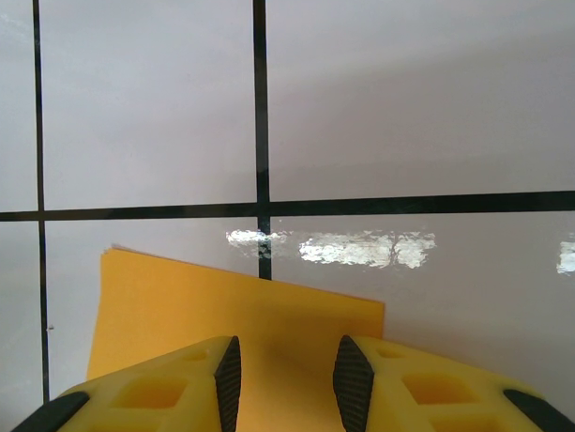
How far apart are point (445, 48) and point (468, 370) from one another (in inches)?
2.64

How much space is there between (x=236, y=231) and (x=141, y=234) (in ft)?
0.122

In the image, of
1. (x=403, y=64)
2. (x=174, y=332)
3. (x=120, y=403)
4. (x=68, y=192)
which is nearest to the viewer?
(x=120, y=403)

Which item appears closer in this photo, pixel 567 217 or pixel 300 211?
pixel 567 217

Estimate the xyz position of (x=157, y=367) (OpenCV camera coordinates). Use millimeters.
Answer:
(-26, 30, 72)

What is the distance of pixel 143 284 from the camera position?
120 millimetres

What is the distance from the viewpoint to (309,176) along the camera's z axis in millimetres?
96

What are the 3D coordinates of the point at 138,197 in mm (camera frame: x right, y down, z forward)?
(-49, -6, 121)

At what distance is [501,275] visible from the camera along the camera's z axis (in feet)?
0.255

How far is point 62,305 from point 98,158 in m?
0.059

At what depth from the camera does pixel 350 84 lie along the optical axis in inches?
3.57

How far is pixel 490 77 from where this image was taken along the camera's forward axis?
0.256 feet

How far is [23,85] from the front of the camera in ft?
0.483

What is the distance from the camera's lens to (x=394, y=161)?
0.284ft

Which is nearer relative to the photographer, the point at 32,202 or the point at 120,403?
the point at 120,403

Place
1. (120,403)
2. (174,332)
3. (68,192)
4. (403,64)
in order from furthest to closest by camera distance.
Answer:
(68,192) > (174,332) > (403,64) > (120,403)

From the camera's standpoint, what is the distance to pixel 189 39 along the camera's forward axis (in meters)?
0.111

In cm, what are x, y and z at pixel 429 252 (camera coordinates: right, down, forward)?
(3.2, 0.8, 8.4)

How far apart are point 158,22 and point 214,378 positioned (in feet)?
0.351

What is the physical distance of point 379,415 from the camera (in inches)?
2.49

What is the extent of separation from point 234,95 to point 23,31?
10.7 cm

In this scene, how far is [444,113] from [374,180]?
0.069ft

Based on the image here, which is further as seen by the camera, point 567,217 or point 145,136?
point 145,136
